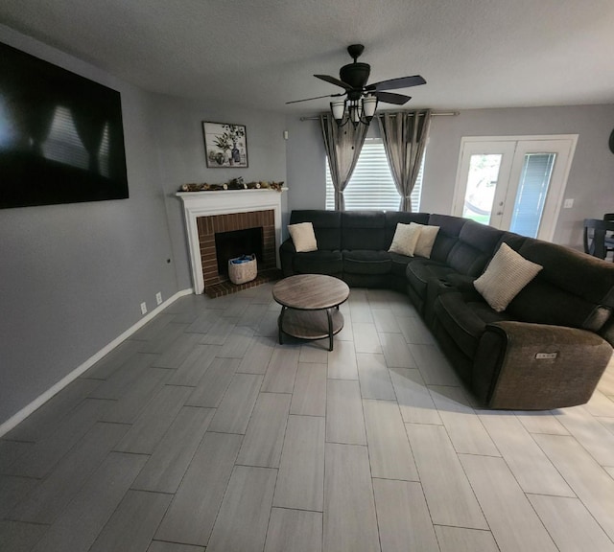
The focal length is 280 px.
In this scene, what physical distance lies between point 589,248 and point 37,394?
5.64m

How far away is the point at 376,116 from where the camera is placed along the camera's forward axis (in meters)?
4.29

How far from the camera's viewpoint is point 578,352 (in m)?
1.72

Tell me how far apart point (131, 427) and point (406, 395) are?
1.88 m

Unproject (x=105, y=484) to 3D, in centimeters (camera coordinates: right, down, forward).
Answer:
(-106, 109, 149)

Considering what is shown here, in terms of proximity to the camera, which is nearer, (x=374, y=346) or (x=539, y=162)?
(x=374, y=346)

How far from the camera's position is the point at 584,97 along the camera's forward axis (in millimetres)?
3516

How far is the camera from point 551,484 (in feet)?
4.82

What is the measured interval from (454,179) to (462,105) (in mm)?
1000

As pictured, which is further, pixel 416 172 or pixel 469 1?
pixel 416 172

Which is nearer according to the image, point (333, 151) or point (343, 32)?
point (343, 32)

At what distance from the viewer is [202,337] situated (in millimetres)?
2865

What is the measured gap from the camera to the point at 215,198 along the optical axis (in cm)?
376

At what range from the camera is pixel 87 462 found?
5.28ft

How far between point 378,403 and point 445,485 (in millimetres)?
608

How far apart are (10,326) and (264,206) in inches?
123

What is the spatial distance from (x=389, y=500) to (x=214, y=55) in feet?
10.4

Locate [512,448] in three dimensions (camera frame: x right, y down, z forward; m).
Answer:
(1.21, 1.01, 1.67)

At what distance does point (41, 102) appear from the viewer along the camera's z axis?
1.88m

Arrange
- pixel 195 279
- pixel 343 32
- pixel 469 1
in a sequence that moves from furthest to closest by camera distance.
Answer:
pixel 195 279, pixel 343 32, pixel 469 1

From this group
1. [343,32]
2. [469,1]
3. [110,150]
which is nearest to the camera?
[469,1]

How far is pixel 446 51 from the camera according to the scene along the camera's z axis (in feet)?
7.29

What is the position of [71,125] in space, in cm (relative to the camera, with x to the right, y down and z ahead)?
(-175, -112, 210)
